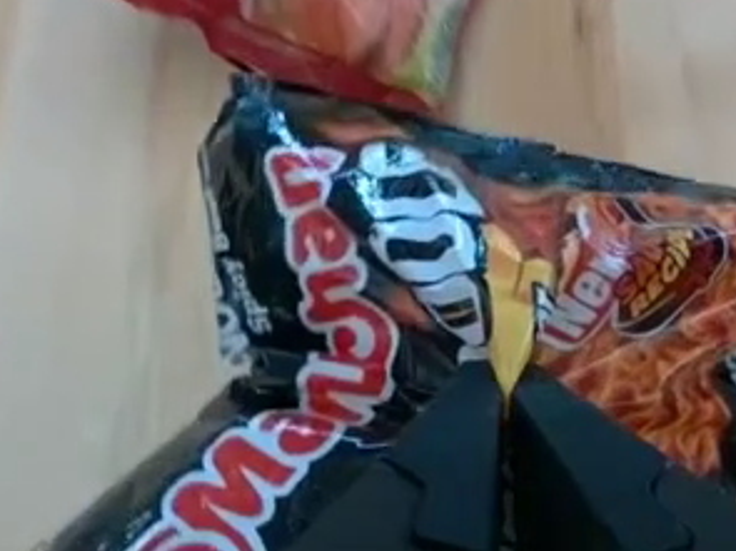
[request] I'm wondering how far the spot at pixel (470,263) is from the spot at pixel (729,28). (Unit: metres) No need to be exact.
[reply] I get 0.16 m.
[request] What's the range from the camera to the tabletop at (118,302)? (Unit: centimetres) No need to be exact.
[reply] 21 cm.
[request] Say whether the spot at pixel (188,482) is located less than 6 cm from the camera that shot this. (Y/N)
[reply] N
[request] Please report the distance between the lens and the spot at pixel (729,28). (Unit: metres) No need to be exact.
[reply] I'd estimate 0.22 m.
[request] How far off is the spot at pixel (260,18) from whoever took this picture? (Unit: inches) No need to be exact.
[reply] Close to 8 in.
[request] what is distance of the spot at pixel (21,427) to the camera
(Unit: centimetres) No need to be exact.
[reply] Around 20 cm.
